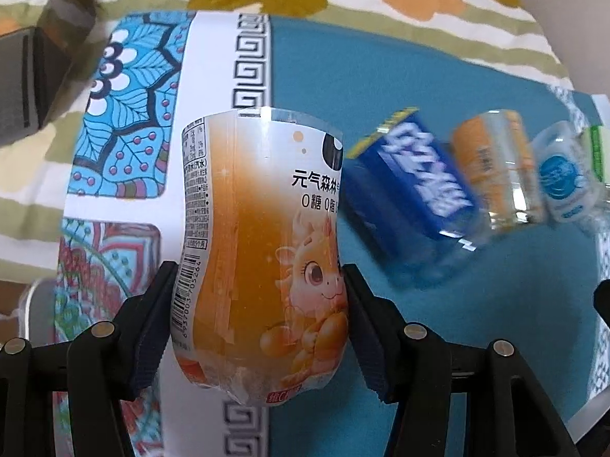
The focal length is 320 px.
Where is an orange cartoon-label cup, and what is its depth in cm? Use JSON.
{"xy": [258, 315], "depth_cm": 7.4}
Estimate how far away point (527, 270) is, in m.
0.19
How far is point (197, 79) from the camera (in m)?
0.21
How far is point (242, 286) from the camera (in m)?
0.08
